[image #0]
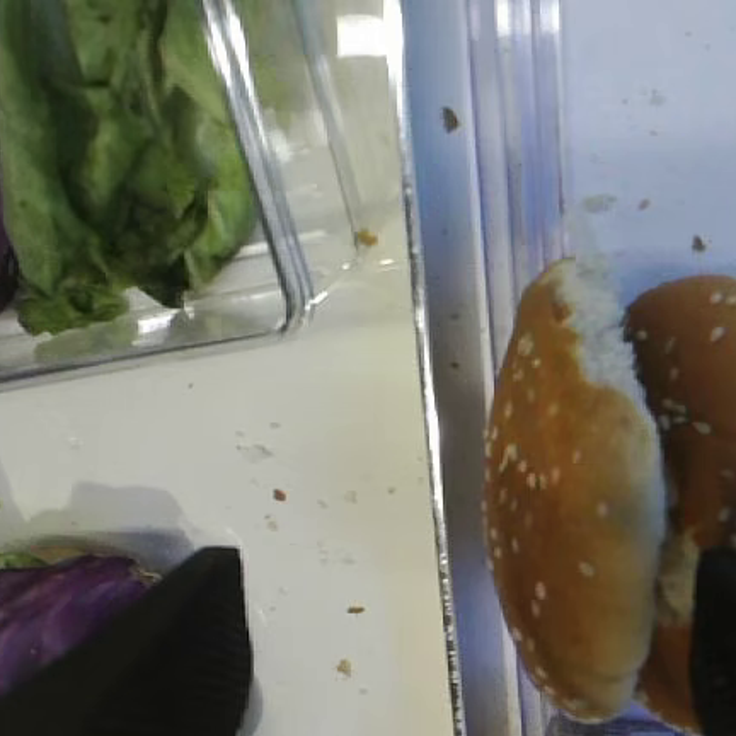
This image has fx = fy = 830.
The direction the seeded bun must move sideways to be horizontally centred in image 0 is left.
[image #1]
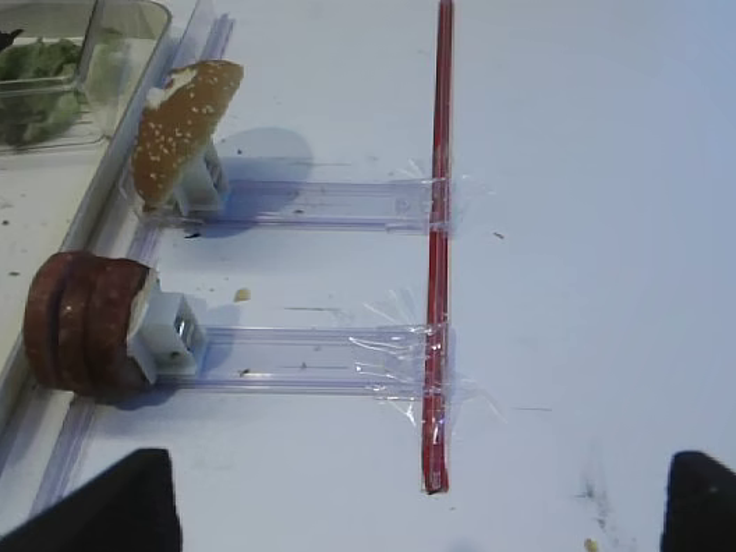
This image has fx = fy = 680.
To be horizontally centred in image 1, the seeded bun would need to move right.
